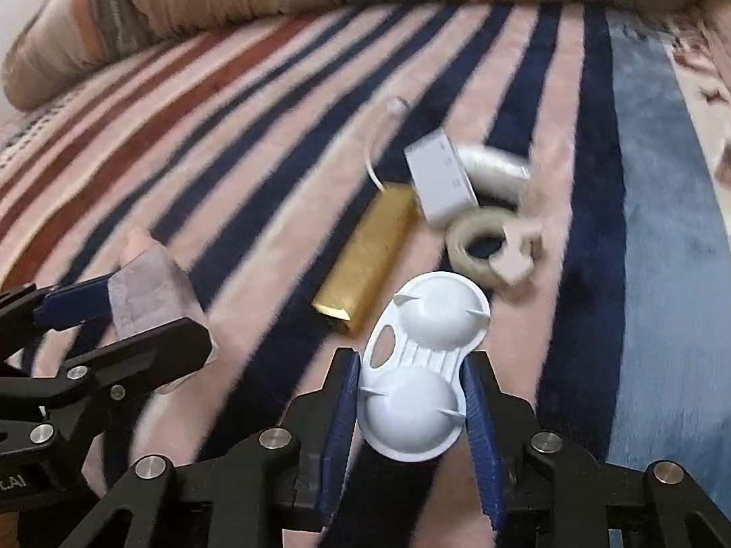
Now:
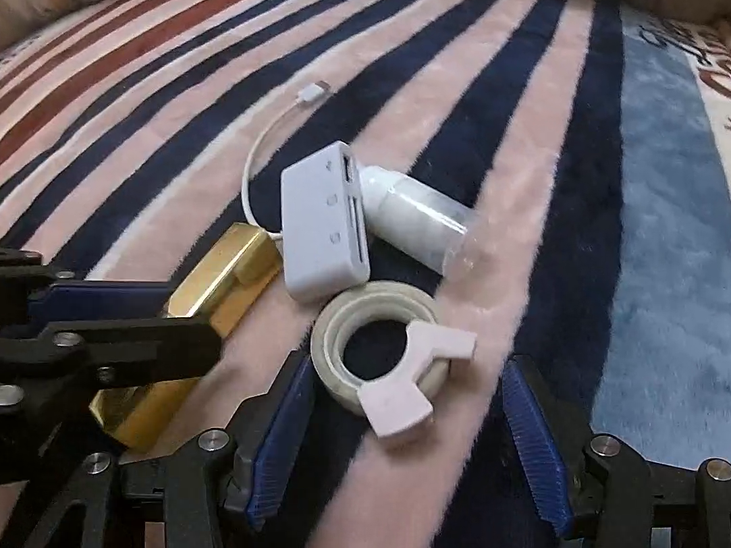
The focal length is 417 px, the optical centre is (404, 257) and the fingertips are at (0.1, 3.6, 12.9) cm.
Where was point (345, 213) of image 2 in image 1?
[459, 169]
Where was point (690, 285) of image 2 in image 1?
[674, 195]
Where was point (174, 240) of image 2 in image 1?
[328, 207]
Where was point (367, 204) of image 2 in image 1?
[466, 166]
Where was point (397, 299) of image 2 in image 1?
[494, 219]
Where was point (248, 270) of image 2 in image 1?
[402, 210]
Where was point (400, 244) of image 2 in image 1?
[489, 188]
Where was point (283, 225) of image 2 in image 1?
[416, 184]
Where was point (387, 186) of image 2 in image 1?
[475, 155]
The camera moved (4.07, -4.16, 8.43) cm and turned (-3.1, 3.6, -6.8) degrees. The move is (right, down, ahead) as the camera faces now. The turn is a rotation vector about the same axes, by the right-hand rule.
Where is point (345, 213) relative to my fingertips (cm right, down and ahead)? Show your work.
Same point in image 1: (459, 169)
Lens distortion: small
Without the rotation = (459, 169) rotated by (3.1, -3.6, 6.8) degrees = (445, 152)
Parallax in x = 445 - 345 = 100 px
Pixels from centre = 445 - 404 = 41 px
Depth = (focal length × move right - pixels from centre × move ahead) / parallax = (417 × 4.07 - 41 × 8.43) / 100 = (1697.19 - 345.63) / 100 = 1351.56 / 100 = 13.5 cm
Right of the camera = (x - centre x) × depth / focal length = (345 - 404) × 13.5 / 417 = -1.9 cm
Down from the camera = (y - centre y) × depth / focal length = (213 - 257) × 13.5 / 417 = -1.4 cm
From the fingertips = (right, down, depth) - fingertips = (-1.9, -1.4, 13.5) - (0.1, 3.6, 12.9) = (-2.0, -5.0, 0.6) cm
Between the fingers? no
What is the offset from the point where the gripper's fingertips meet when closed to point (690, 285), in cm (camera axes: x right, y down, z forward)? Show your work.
Same point in image 1: (674, 195)
Lens distortion: too large to triangulate
Estimated depth ≈ 13.7 cm
Right of the camera ≈ 11.4 cm
Down from the camera ≈ 1.1 cm
From the fingertips = (right, down, depth) - fingertips = (11.4, 1.1, 13.7) - (0.1, 3.6, 12.9) = (11.3, -2.5, 0.8) cm
Between the fingers? no
